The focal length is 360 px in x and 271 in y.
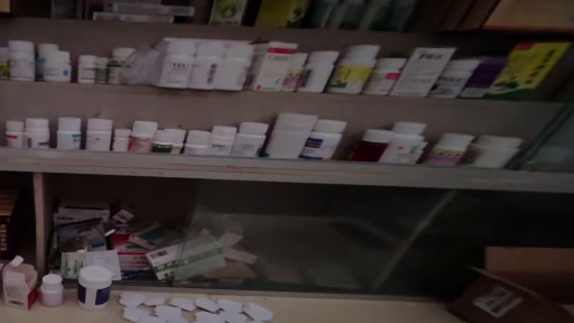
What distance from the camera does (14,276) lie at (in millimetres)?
392

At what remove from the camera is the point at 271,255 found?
0.83 metres

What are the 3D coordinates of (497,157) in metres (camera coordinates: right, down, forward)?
(0.266, 0.008, 0.754)

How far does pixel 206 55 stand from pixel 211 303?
0.50 m

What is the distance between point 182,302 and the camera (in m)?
0.56

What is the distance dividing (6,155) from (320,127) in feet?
1.44

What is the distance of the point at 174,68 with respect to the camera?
0.52 metres

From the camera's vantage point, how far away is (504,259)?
0.82m

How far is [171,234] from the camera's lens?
0.71 metres

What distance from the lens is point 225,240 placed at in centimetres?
74.1

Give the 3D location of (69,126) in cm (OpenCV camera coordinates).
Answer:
(-27.1, -8.2, 46.1)

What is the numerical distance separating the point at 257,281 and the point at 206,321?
0.17m

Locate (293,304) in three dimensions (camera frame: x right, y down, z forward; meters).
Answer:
(0.031, 0.320, 0.661)

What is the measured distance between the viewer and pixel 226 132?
1.883ft

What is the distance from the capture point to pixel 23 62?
0.45m

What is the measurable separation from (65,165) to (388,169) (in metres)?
0.46
